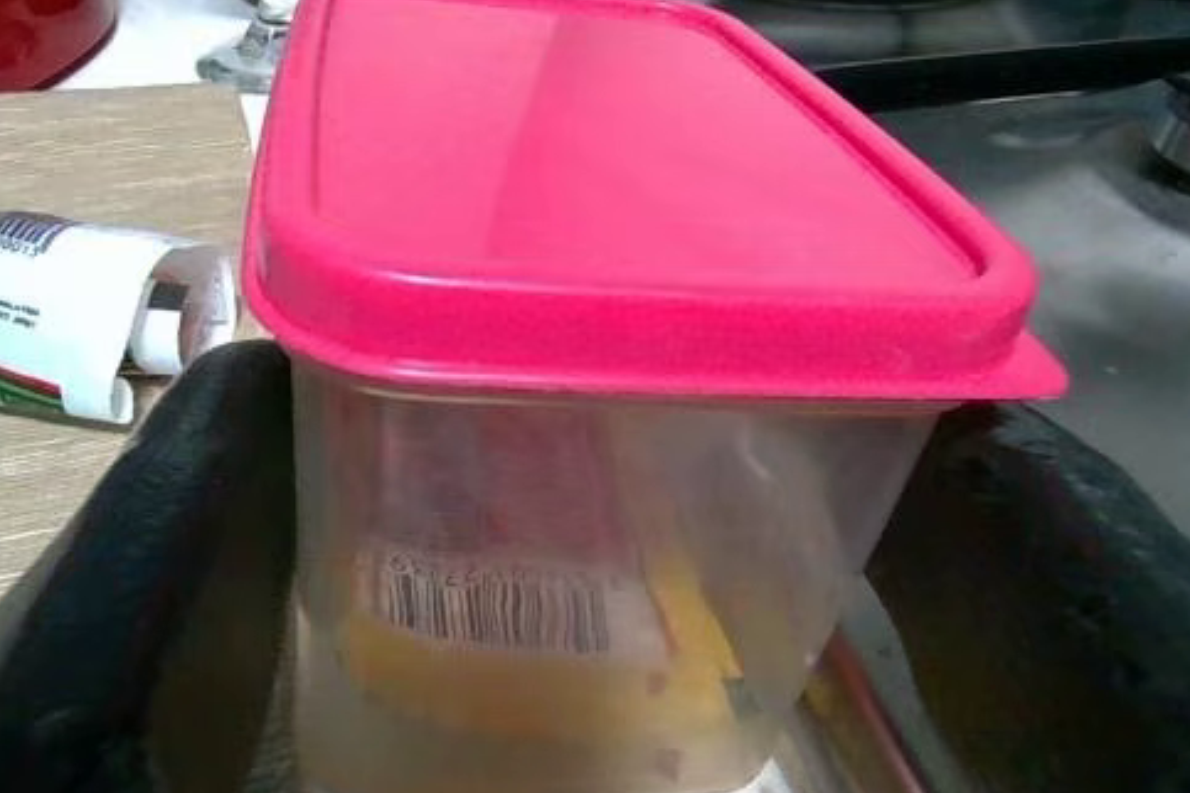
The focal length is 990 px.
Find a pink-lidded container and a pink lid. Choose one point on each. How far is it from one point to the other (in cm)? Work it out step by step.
Pink-lidded container: at (631, 321), depth ≈ 6.6 cm
Pink lid: at (526, 185), depth ≈ 8.6 cm
Offset in the image plane ≈ 1.4 cm
Depth offset = 8.6 - 6.6 = 2.0 cm
Distance = √(offset in the image plane² + depth offset²) = √(1.4² + 2.0²) = 2.4 cm
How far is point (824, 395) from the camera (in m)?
0.07
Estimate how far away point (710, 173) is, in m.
0.10
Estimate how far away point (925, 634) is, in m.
0.09
